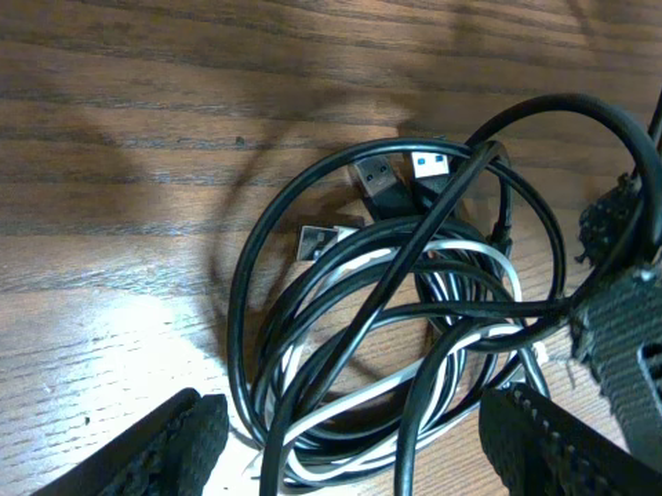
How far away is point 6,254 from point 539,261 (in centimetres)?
20.3

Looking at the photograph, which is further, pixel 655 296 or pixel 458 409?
pixel 458 409

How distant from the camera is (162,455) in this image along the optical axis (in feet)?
0.236

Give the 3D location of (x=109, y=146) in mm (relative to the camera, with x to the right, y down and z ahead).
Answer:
(-58, -26, 119)

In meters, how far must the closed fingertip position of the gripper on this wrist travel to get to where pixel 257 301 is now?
0.061

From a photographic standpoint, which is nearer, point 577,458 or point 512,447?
point 577,458

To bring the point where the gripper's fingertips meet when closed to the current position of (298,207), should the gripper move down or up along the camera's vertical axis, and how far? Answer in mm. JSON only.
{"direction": "up", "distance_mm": 47}

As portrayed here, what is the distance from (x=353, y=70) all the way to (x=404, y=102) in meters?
0.022

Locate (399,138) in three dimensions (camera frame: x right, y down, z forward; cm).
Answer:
(2.2, -3.5, 14.2)

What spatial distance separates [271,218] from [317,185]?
0.022m

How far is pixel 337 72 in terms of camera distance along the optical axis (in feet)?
0.463

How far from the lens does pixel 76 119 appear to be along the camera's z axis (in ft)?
0.375

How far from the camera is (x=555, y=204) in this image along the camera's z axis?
7.99 inches

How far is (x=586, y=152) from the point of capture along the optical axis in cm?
20.4

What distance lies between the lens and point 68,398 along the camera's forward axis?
129 millimetres

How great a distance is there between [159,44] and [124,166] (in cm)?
3.3

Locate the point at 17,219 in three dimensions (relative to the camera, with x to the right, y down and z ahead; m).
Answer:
(-0.078, -0.007, 0.114)

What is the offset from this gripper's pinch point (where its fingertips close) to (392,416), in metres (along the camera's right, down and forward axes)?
(0.020, 0.030, 0.073)

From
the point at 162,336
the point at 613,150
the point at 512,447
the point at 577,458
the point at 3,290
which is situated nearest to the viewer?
the point at 577,458

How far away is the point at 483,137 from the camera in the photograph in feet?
0.543

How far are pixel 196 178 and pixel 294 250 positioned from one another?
39 millimetres

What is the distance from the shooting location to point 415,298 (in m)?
0.177

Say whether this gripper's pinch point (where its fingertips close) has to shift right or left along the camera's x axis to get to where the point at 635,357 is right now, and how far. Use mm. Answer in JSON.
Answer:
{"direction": "right", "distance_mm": 58}

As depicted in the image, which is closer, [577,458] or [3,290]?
[577,458]

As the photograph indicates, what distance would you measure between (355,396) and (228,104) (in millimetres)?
99

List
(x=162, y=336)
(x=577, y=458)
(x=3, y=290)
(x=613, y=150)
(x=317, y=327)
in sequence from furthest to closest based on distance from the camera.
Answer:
(x=613, y=150), (x=317, y=327), (x=162, y=336), (x=3, y=290), (x=577, y=458)

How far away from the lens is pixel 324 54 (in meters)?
0.138
